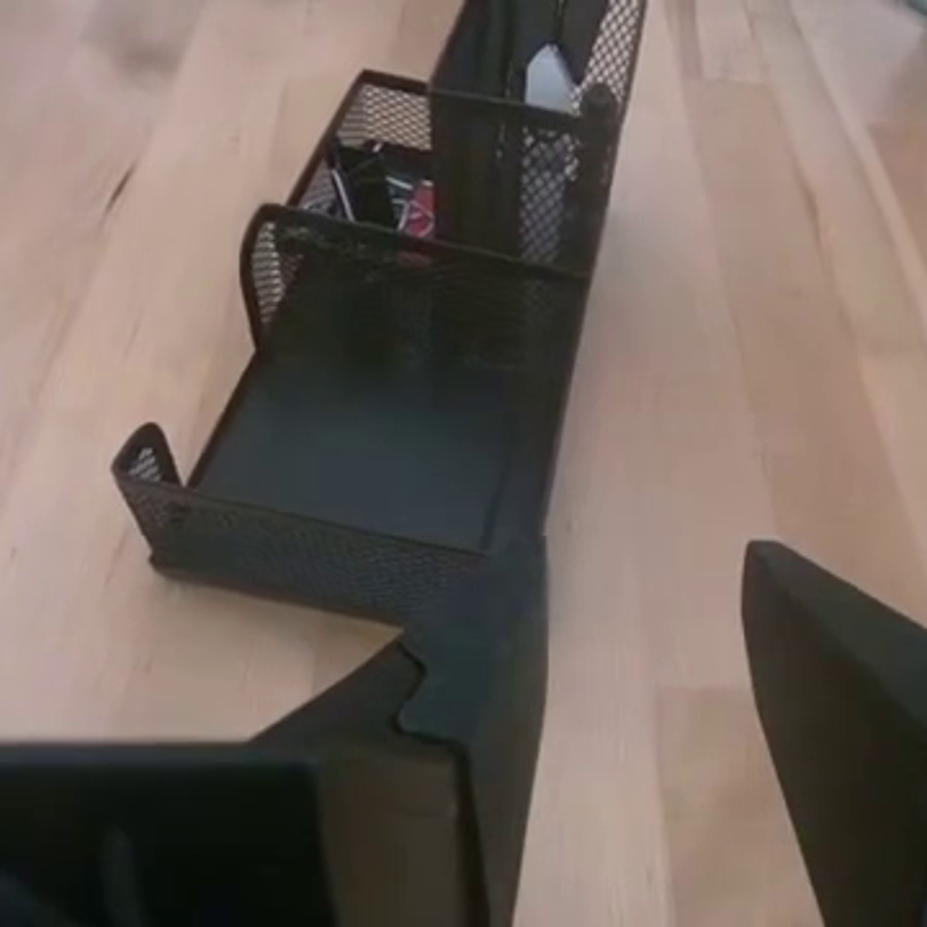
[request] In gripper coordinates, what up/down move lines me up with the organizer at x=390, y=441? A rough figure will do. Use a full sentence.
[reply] The gripper's vertical error to the organizer at x=390, y=441, expressed in its own frame, is 3cm down.
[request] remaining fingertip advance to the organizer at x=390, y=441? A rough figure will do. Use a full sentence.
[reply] The axial distance from the jaws to the organizer at x=390, y=441 is 15cm.
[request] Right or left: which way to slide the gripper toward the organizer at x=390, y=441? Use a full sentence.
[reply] The side of the gripper that the organizer at x=390, y=441 is on is the left.
